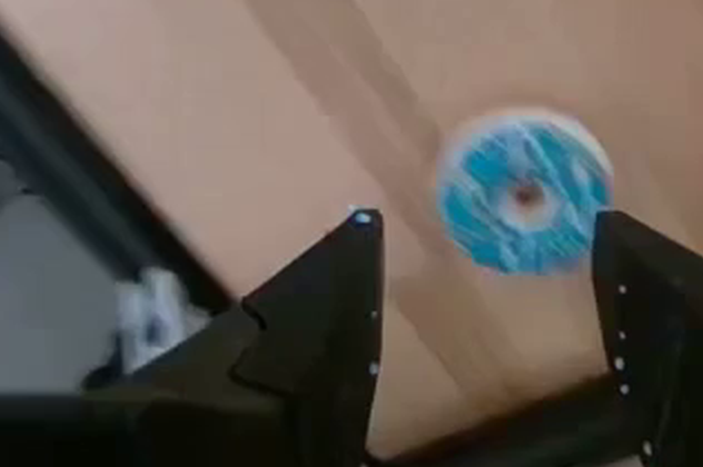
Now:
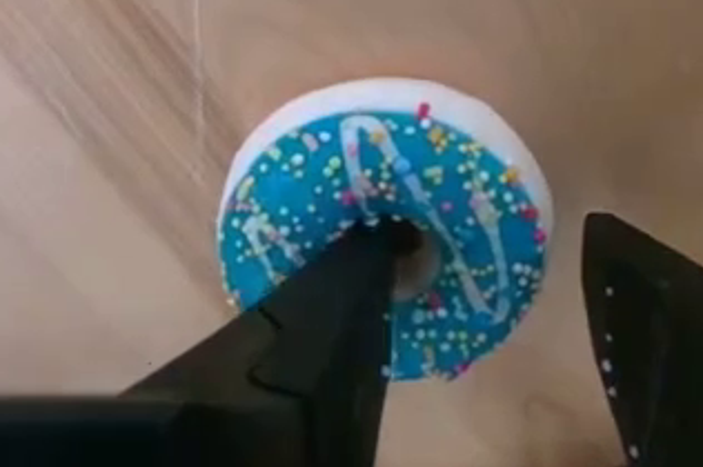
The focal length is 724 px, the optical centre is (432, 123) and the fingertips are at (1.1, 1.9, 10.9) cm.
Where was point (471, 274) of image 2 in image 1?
[576, 211]
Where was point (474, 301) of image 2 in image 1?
[578, 226]
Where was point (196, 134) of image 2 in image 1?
[411, 133]
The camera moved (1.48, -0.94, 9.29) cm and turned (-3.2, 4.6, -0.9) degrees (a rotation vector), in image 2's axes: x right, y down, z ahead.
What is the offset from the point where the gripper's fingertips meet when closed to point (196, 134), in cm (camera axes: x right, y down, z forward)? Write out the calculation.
Same point in image 1: (411, 133)
Lens distortion: small
Without the rotation = (411, 133) rotated by (3.2, -4.6, 0.9) degrees = (353, 92)
Parallax in x = 353 - 196 = 157 px
Pixels from centre = 353 - 432 = -79 px
Depth = (focal length × move right - pixels from centre × move ahead) / parallax = (724 × 1.48 - (-79) × 9.29) / 157 = (1071.52 - (-733.91)) / 157 = 1805.43 / 157 = 11.5 cm
Right of the camera = (x - centre x) × depth / focal length = (196 - 432) × 11.5 / 724 = -3.7 cm
Down from the camera = (y - centre y) × depth / focal length = (134 - 123) × 11.5 / 724 = 0.2 cm
From the fingertips = (right, down, depth) - fingertips = (-3.7, 0.2, 11.5) - (1.1, 1.9, 10.9) = (-4.8, -1.7, 0.6) cm
Between the fingers? maybe
